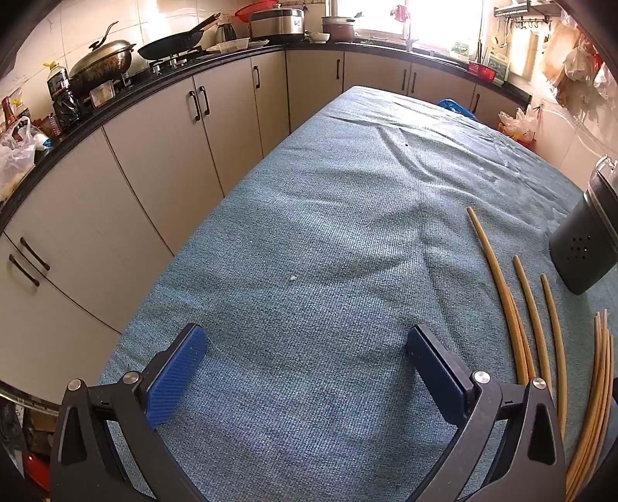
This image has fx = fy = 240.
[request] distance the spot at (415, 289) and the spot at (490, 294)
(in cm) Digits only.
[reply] 5.9
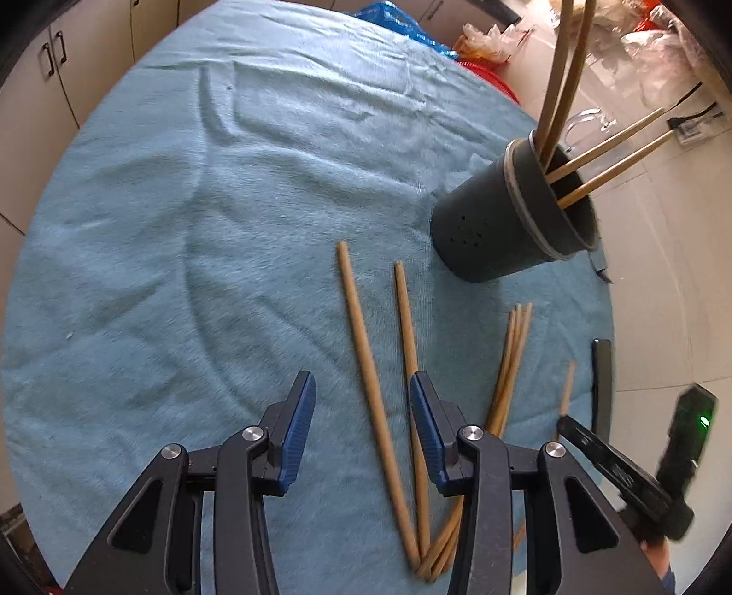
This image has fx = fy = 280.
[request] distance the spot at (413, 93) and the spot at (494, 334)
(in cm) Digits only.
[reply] 25.6
